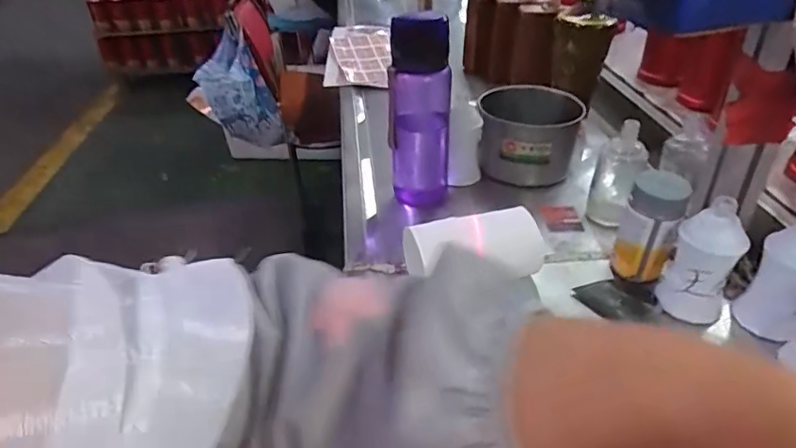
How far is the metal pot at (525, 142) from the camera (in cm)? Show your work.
Edges: (477, 109), (587, 110)
Real span: about 15.0 cm
Span in the image = sqrt((587 - 477)^2 + (110 - 109)^2) = 110 px
Focal length: about 530 px
Distance from the camera = focal length * real span / span in the image = 530 * 15.0 / 110 = 72.3 cm
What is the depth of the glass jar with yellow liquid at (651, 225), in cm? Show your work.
Edges: (669, 171), (629, 281)
Real span: about 11.7 cm
Span in the image = sqrt((669 - 629)^2 + (281 - 171)^2) = 117 px
Distance from the camera = focal length * real span / span in the image = 530 * 11.7 / 117 = 53.0 cm
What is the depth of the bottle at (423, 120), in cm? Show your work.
Edges: (419, 12), (419, 206)
Real span: about 23.9 cm
Span in the image = 206 - 12 = 194 px
Distance from the camera = focal length * real span / span in the image = 530 * 23.9 / 194 = 65.3 cm
